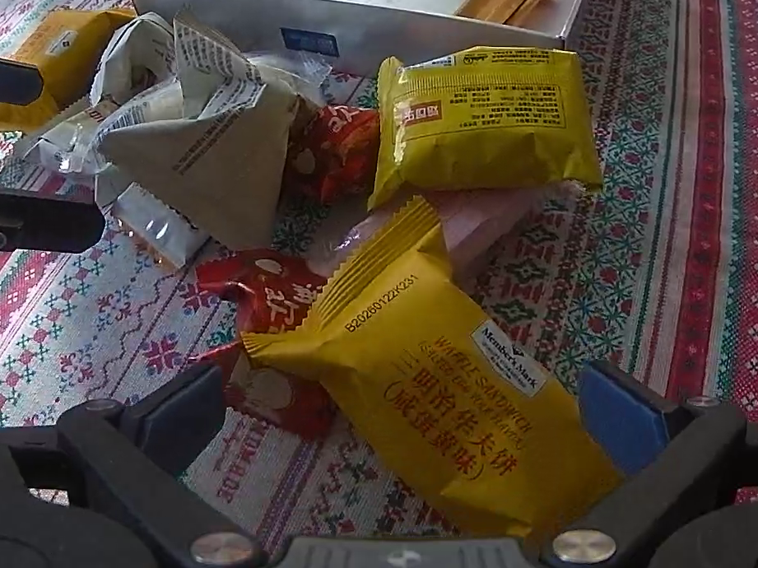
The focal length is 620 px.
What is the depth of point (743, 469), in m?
0.078
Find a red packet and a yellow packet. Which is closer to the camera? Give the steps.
Red packet: pixel (331, 160), depth ≈ 23.0 cm
Yellow packet: pixel (481, 114), depth ≈ 19.6 cm
Compare the depths: 19.6 < 23.0
Closer to the camera: yellow packet
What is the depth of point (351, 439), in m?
0.188
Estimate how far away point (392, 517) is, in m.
0.172
